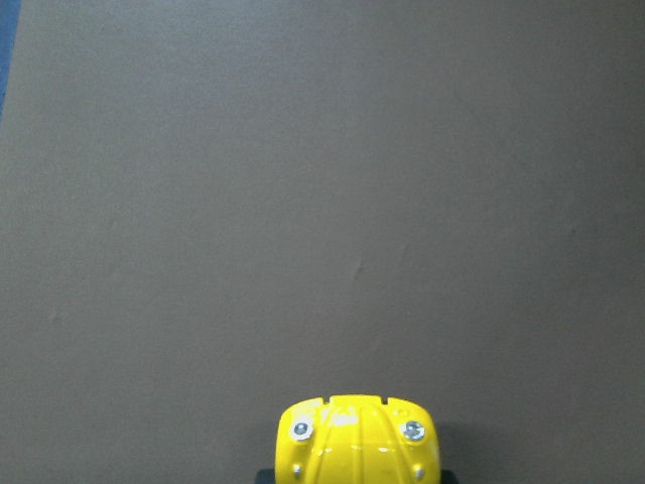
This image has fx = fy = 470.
<question>Depth to the spot at (x=105, y=18), please. Tell me briefly.</question>
<answer>Around 21.3 cm.</answer>
<question>Give the depth of the spot at (x=261, y=102) relative to the camera. Tell me briefly.</question>
<answer>20.7 cm.</answer>
<question>How far back from the lens is the spot at (x=233, y=401)? Tell me briefly.</question>
<answer>18.7 cm from the camera.</answer>
